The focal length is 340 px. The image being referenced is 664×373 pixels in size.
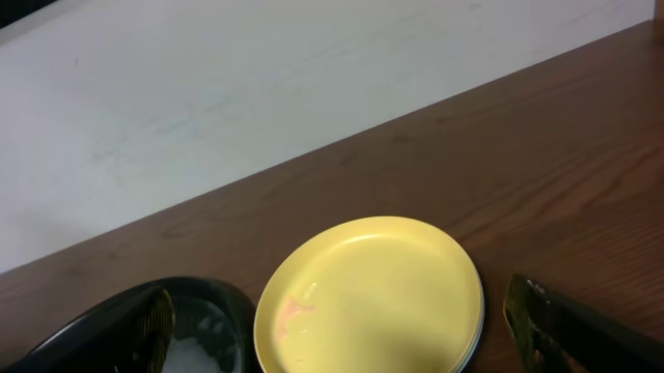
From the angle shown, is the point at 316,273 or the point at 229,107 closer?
the point at 316,273

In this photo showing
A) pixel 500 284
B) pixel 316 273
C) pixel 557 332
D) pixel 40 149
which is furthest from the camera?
pixel 40 149

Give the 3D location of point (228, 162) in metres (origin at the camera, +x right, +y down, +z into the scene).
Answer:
(-0.192, -0.044, 0.645)

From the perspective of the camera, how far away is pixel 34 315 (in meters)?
0.510

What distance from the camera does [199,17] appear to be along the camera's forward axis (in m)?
0.527

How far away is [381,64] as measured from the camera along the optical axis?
1.908ft

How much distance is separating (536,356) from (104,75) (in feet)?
2.211

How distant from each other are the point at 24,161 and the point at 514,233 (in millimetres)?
792

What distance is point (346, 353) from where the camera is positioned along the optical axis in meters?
0.262

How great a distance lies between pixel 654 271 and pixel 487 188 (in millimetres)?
162

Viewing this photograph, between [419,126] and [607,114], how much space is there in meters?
0.248

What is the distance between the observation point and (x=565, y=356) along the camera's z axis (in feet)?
0.257

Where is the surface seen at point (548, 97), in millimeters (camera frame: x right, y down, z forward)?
(327, -130, 497)

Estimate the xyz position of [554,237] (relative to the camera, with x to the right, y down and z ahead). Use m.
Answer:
(0.196, 0.046, 0.290)

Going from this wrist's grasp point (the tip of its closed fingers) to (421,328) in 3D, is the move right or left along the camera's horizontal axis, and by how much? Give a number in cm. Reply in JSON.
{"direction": "right", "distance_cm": 7.1}

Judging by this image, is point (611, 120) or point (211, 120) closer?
point (611, 120)

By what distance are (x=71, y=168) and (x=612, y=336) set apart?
77.7 centimetres

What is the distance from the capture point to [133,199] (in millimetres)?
664

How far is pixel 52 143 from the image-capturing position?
1.963ft

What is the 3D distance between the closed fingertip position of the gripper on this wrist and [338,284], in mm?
234

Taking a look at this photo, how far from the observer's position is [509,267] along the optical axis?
282 millimetres

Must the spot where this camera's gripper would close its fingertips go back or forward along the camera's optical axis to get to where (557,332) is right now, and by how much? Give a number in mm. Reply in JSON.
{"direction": "back", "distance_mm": 21}

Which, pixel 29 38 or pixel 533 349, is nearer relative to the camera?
pixel 533 349

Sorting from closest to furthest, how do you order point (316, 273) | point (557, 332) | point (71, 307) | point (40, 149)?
point (557, 332)
point (316, 273)
point (71, 307)
point (40, 149)

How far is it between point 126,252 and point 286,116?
367 mm

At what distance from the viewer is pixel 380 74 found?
23.20 inches

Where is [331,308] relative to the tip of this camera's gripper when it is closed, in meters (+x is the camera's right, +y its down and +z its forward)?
(0.002, 0.076, 0.207)
